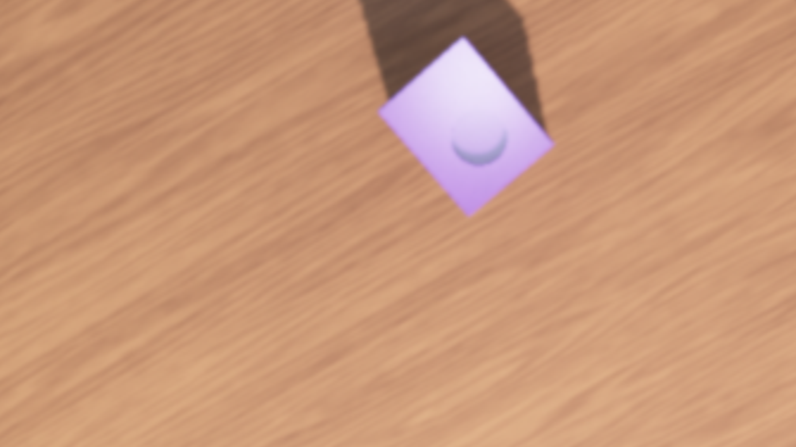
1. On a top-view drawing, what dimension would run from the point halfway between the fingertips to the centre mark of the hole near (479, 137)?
Roughly 2.0 centimeters
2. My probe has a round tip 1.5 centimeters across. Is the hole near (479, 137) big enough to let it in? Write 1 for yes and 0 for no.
1
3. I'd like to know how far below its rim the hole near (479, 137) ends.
Roughly 0.4 centimeters
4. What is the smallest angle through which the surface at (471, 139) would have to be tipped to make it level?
Roughly 0 deg
